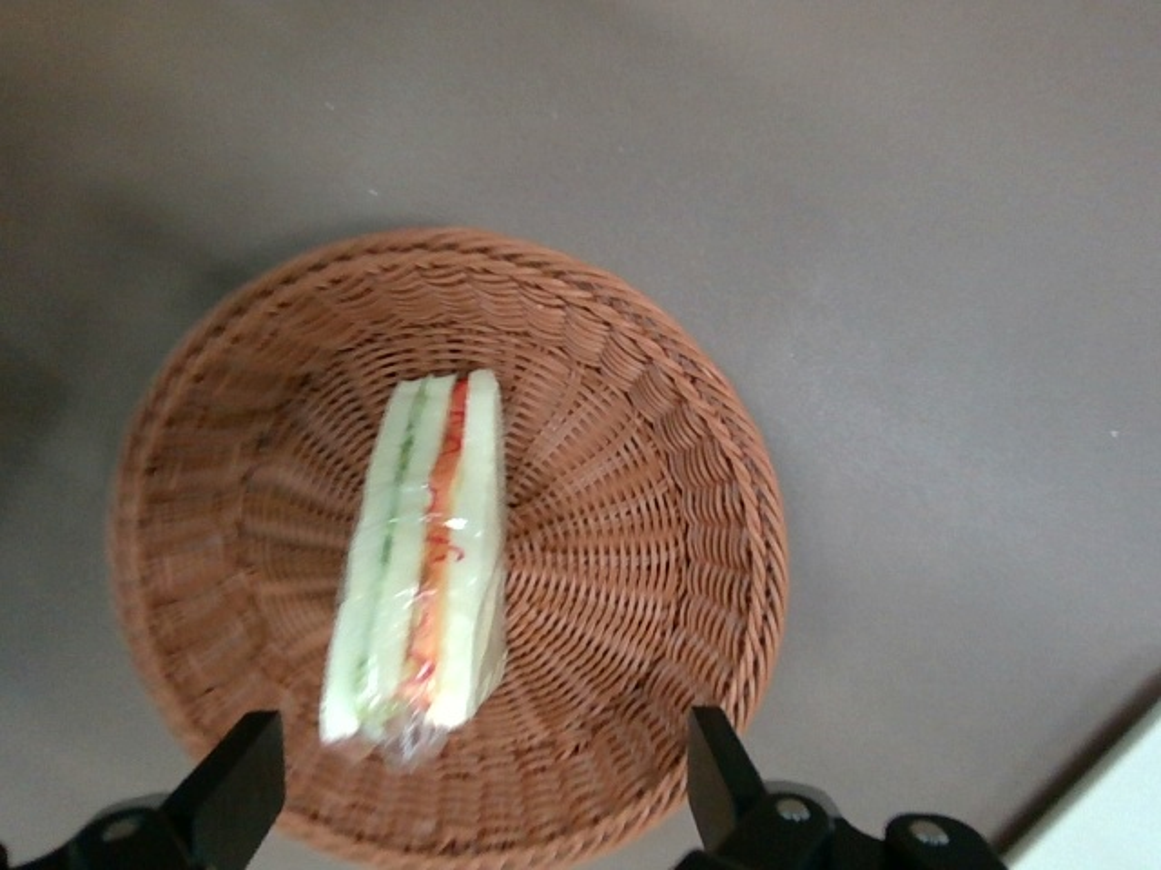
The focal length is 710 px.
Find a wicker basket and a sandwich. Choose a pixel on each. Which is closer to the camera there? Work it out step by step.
Wicker basket: at (672, 470), depth: about 33.1 cm
Sandwich: at (421, 557), depth: about 25.4 cm
Compare the depths: 25.4 < 33.1
Closer: sandwich
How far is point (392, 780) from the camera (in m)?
0.35
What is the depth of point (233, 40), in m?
0.32
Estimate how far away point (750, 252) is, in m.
0.33
